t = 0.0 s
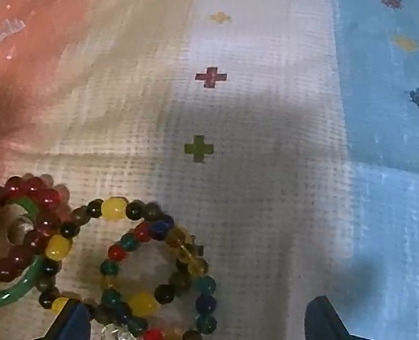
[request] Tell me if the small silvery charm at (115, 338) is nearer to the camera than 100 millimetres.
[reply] no
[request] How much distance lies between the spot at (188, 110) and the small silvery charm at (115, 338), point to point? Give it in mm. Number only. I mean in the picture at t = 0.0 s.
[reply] 134
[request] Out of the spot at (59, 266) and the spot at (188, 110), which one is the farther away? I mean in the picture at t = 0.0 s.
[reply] spot at (188, 110)
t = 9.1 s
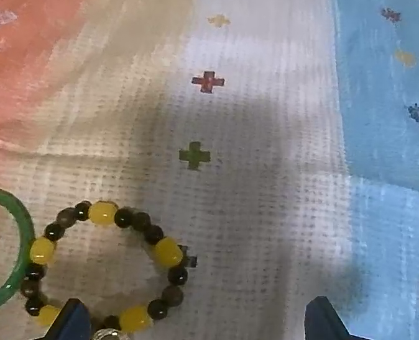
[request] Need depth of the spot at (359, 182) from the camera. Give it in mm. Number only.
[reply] 196
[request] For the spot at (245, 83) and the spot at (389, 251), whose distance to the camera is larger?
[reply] spot at (245, 83)
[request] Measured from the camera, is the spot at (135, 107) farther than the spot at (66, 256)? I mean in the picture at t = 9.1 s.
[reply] yes
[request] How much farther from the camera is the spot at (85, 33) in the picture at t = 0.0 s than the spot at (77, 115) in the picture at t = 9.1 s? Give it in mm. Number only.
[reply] 52
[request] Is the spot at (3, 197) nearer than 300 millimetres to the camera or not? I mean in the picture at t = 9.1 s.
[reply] yes
